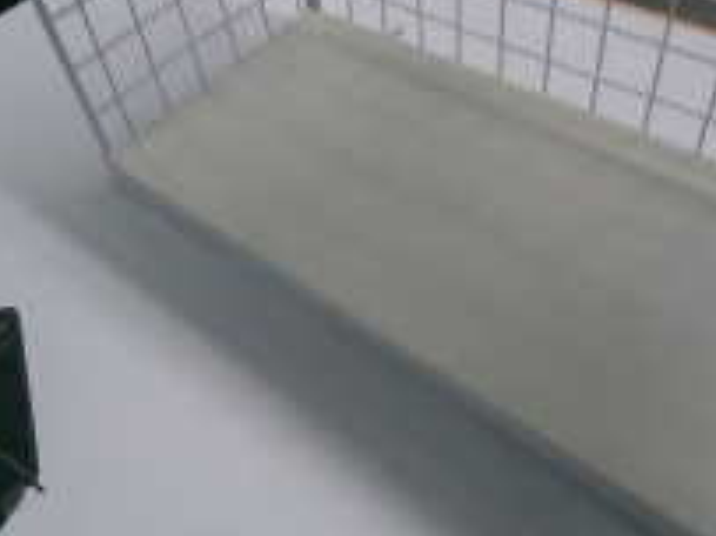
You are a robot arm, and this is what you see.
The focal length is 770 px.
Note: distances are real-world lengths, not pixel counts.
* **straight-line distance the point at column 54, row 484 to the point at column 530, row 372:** 18.0 cm
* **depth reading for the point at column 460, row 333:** 28.5 cm
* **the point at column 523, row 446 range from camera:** 27.0 cm
